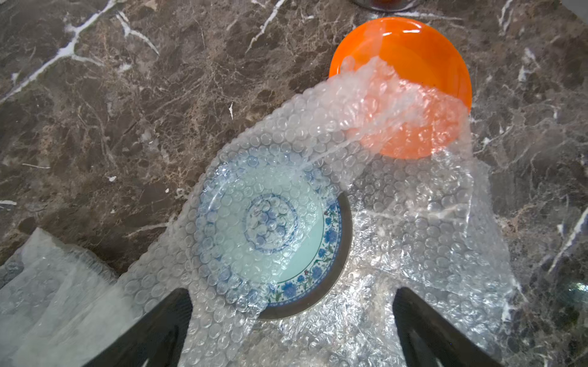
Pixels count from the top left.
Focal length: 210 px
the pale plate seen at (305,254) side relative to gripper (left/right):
right
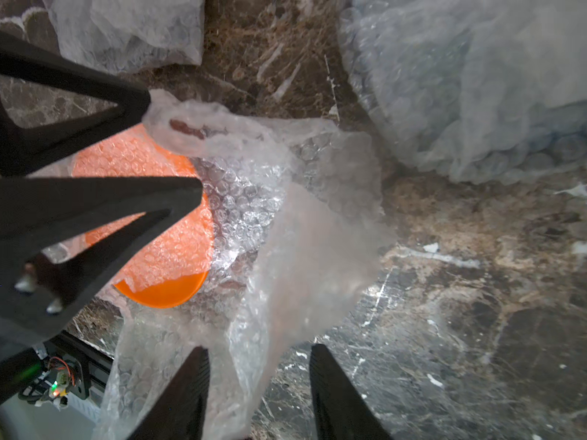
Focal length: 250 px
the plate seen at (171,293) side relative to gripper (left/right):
left
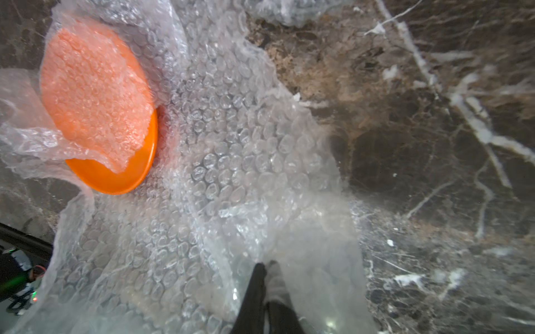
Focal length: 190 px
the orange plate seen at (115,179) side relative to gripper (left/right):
left
